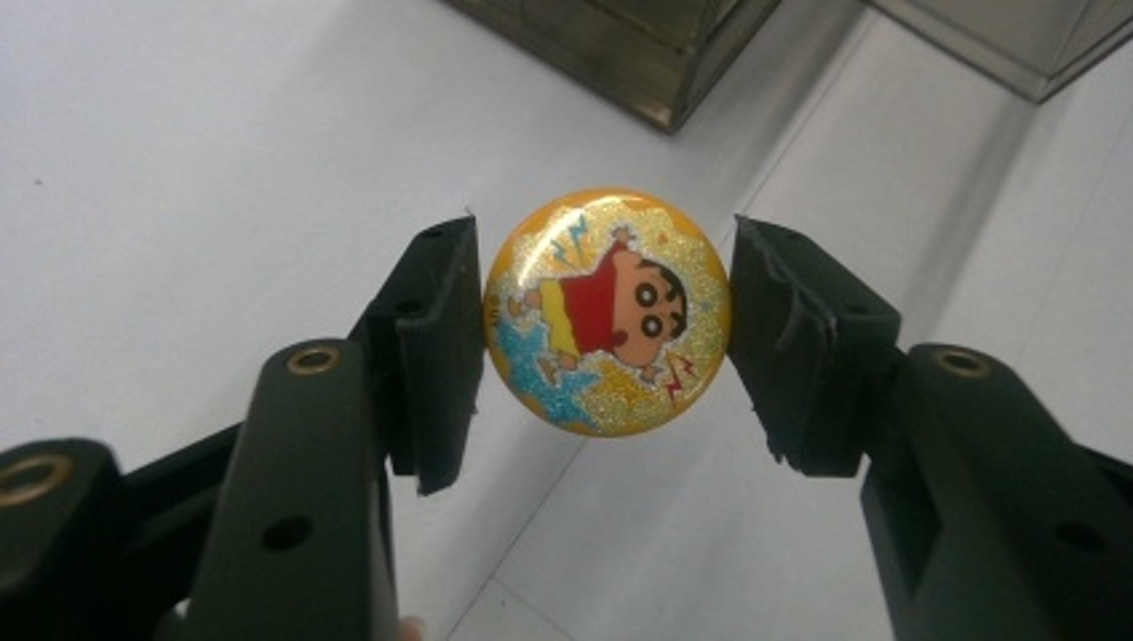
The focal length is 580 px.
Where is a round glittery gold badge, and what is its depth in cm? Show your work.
Position in the image: (607, 308)
Edges: (484, 313), (728, 313)
Size in the image = 728 - 484 = 244 px
Real size: about 4.0 cm
Depth = focal length * real size / size in the image = 580 * 4.0 / 244 = 9.5 cm
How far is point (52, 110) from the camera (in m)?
0.187
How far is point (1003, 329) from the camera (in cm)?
17.5
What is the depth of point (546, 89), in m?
0.199
